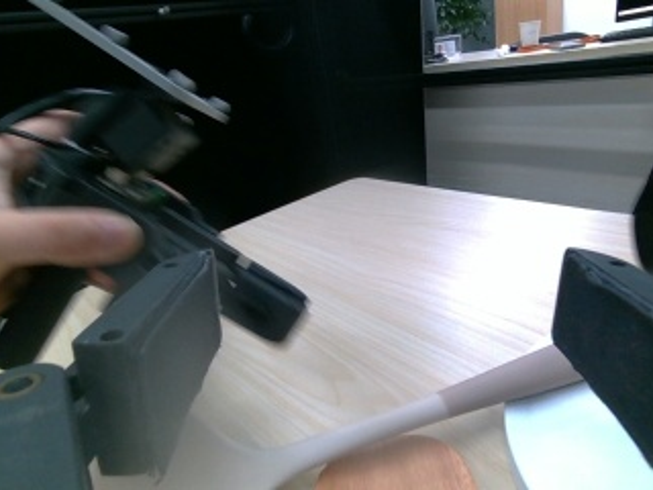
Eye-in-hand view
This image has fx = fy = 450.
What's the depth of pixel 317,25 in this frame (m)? Close to 1.434 m.
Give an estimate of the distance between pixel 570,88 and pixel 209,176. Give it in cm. The distance is about 114.5 cm.
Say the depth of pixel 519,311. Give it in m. Looks like 0.322 m.
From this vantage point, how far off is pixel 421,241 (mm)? Roughly 465 mm from the viewpoint.
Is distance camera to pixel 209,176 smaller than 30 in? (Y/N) N.
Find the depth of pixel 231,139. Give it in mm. 1478 mm or so.
